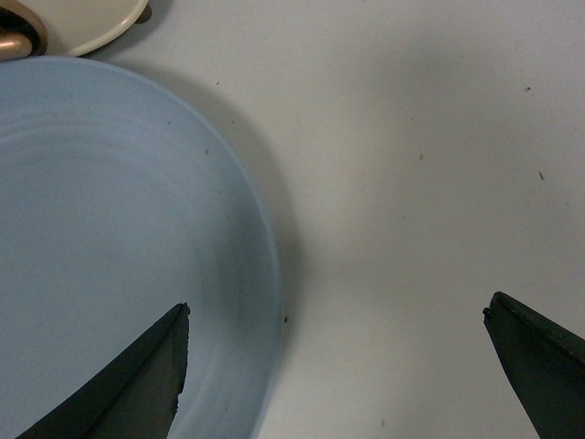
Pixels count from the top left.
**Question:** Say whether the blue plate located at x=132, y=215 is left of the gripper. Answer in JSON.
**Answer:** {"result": true}

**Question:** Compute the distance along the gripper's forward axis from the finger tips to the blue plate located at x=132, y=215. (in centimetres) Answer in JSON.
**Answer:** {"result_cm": 7.6}

